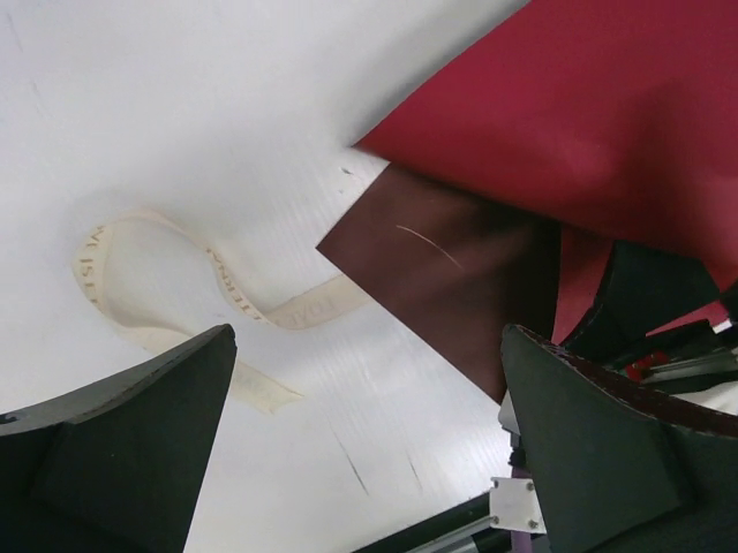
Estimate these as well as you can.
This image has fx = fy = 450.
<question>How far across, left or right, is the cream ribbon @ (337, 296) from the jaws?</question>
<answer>I'd say 2.2 cm to the left.</answer>
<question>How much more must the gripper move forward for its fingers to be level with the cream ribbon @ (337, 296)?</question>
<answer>11.0 cm ahead.</answer>
